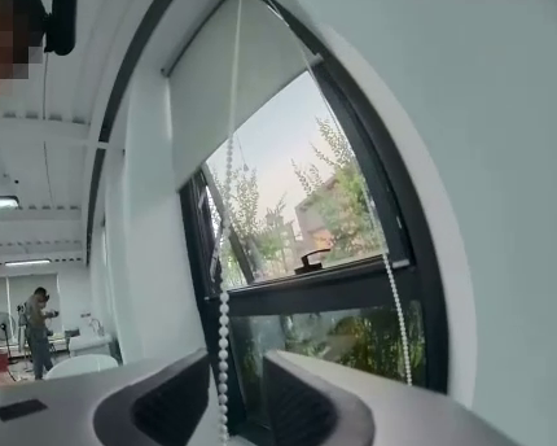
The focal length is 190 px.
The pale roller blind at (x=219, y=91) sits 69.1 cm from the camera.
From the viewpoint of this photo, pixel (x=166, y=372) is 5.2 cm away.
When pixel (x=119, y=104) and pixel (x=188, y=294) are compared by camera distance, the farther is pixel (x=119, y=104).
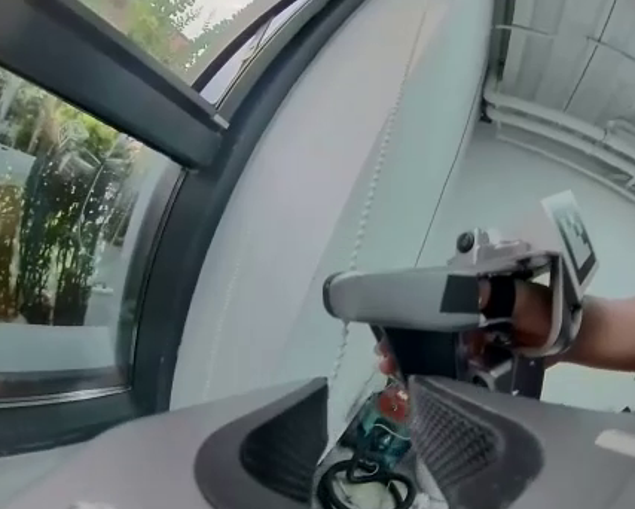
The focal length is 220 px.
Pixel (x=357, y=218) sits 32.1 cm from the camera.
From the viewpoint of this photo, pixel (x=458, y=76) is 49.9 cm away.
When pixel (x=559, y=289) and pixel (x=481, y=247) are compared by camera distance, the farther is pixel (x=481, y=247).
